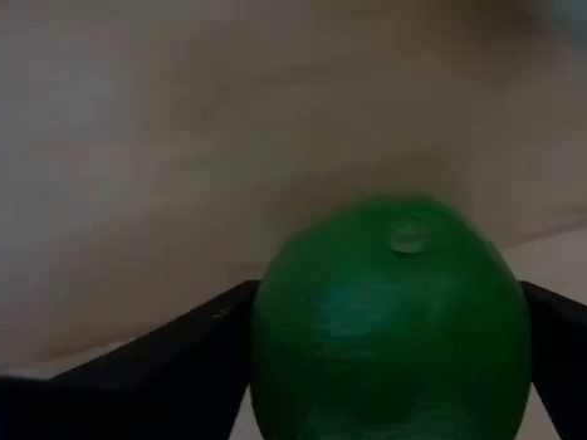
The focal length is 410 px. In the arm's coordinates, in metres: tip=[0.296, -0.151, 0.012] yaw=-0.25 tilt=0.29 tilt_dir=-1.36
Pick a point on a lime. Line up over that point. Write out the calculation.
Lime: pixel (391, 331)
Going straight down, the gripper lands at: (391, 301)
Offset right in the picture ~ -0.006 m
Offset up in the picture ~ 0.020 m (as if seen from straight overhead; perspective puts the point's pixel below the landing spot)
Picture right, in the arm's axes = (cos(yaw), sin(yaw)) = (cos(-0.25), sin(-0.25)) = (0.969, -0.247)
Picture up, in the arm's axes = (-sin(yaw), cos(yaw)) = (0.247, 0.969)
Move = offset right * picture right + offset up * picture up = -0.006 * (0.969, -0.247) + 0.020 * (0.247, 0.969) = (-0.001, 0.021) m
New position = tip + move = (0.296, -0.151) + (-0.001, 0.021) = (0.295, -0.130) m
Distance to move = sqrt((-0.001)**2 + 0.021**2) = 0.021 m
Lined up before moving (within 0.02 m)? 0.021 >= 0.02, so no
